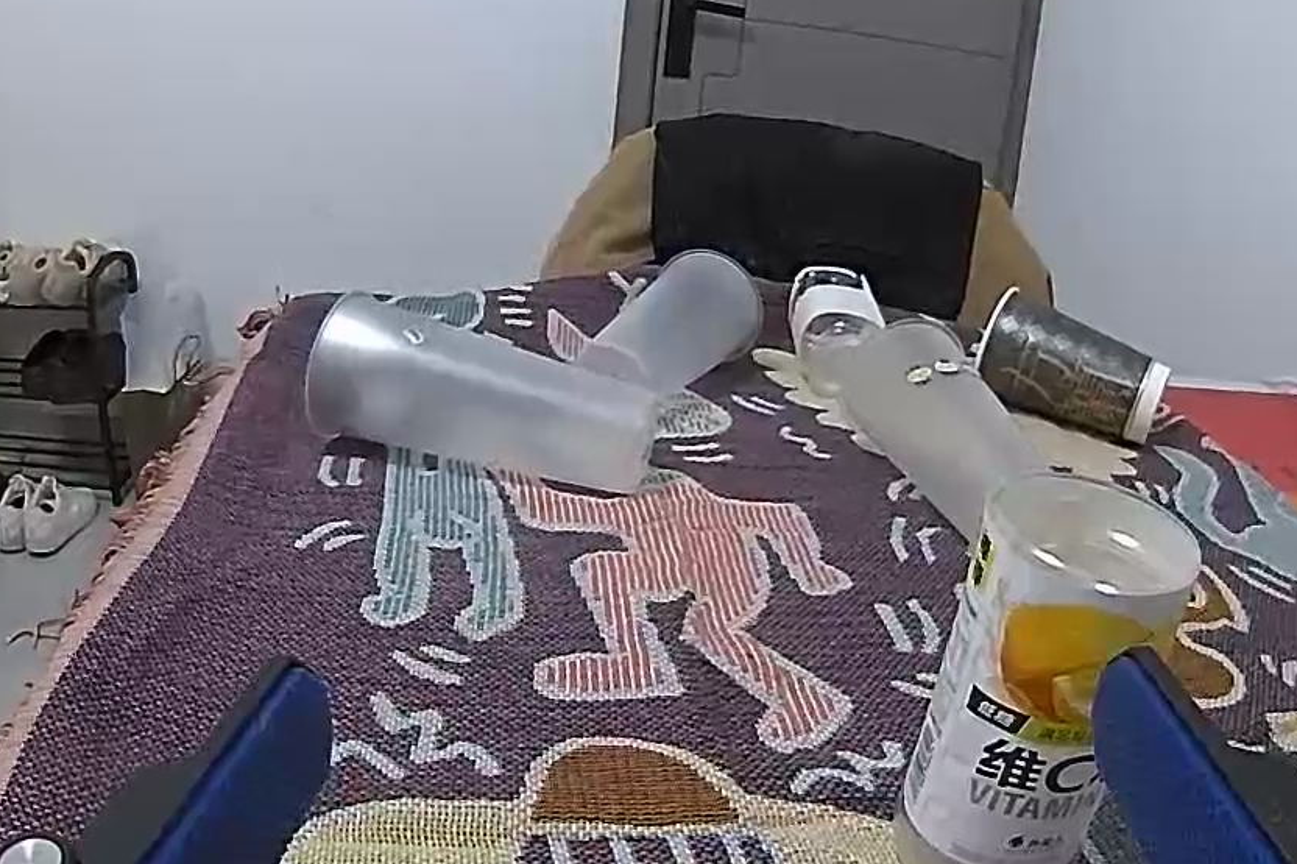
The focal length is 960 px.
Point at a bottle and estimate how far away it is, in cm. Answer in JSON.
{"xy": [1076, 573], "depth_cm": 21.9}
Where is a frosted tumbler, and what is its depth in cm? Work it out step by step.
Position in the image: (409, 382)
Opposite edges: (469, 460), (493, 337)
Size in the image = √((493 - 469)² + (460 - 337)²) = 125 px
Actual size ≈ 6.8 cm
Distance = focal length · actual size / size in the image = 960 · 6.8 / 125 = 52.2 cm
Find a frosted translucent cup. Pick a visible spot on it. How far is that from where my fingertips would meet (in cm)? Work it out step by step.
Where the fingertips would meet: at (705, 644), depth ≈ 13.1 cm
Frosted translucent cup: at (911, 389), depth ≈ 53.7 cm
Forward = object depth - fingertip depth = 53.7 - 13.1 = 40.6 cm
Right of the fingertips ≈ 11.6 cm
Down from the fingertips ≈ -3.8 cm
Distance = √(forward² + right² + down²) = √(40.6² + 11.6² + (-3.8)²) = 42.4 cm
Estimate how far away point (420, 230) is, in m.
1.901
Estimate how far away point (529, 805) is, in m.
0.290
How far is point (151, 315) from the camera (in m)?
1.789
